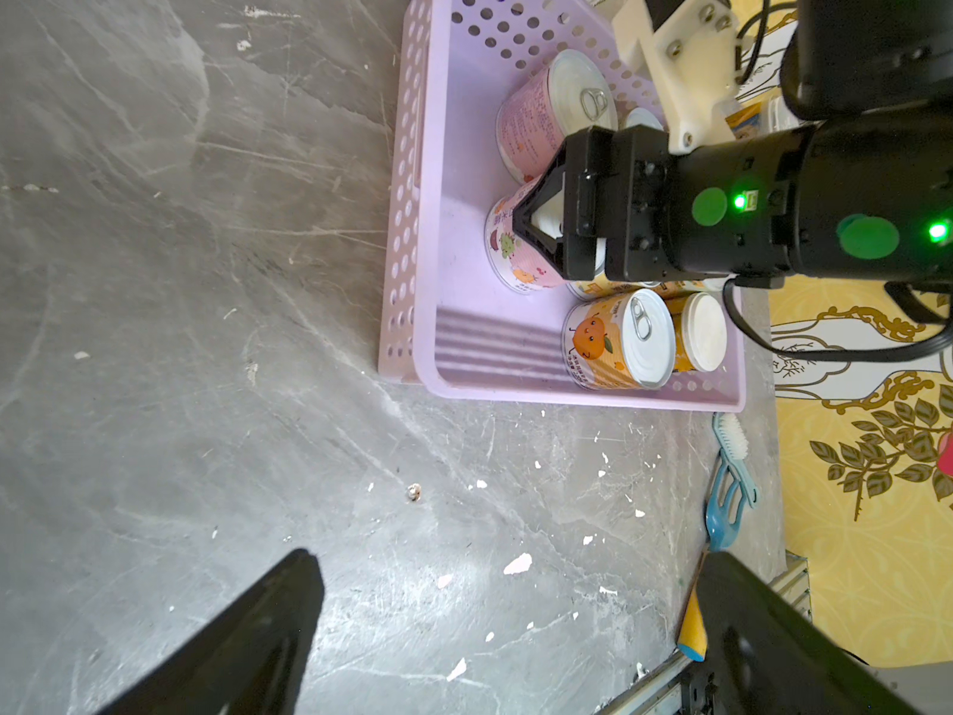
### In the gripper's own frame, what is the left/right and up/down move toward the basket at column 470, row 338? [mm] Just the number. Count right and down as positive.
-23, 36

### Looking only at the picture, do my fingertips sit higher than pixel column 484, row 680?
yes

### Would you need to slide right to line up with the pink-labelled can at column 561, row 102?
yes

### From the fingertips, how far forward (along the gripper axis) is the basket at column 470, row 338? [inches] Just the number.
7.7

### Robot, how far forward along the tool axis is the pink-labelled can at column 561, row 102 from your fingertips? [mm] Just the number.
264

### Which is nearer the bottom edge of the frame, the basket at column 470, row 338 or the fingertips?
the fingertips

